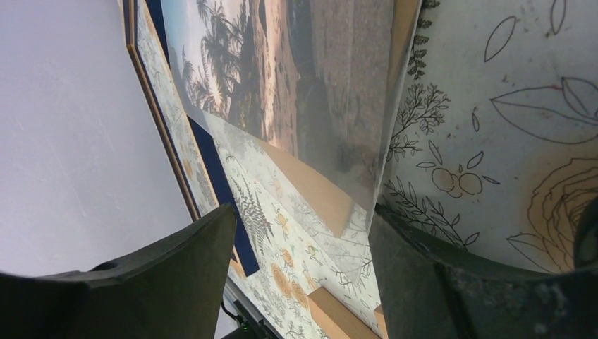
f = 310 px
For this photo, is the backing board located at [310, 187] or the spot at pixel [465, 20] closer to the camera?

The spot at pixel [465, 20].

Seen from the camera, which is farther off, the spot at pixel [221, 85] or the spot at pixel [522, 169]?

The spot at pixel [221, 85].

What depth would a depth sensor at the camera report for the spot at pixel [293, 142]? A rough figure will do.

19 centimeters.

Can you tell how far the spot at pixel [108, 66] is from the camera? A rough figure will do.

67 centimeters.

